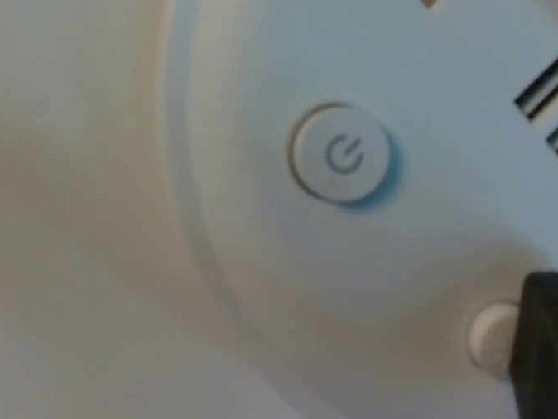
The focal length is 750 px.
Q: If the photo were rotated 360 degrees, which side would the small round button at (488, 337) end up on, right or left?
A: Right
Q: In a horizontally flipped copy of this image, which side of the power button at (342, 154) would the small round button at (488, 337) be on, right or left?
A: Left
Q: To drag a selection box from the center of the power button at (342, 154) to the center of the small round button at (488, 337) in top-origin pixel coordinates, would the y displacement be negative or positive?
A: Positive
Q: Suppose you tipped the photo onto its side so its top edge faced right. Which of the small round button at (488, 337) or the power button at (342, 154) would sit nearer the left edge?
A: The small round button
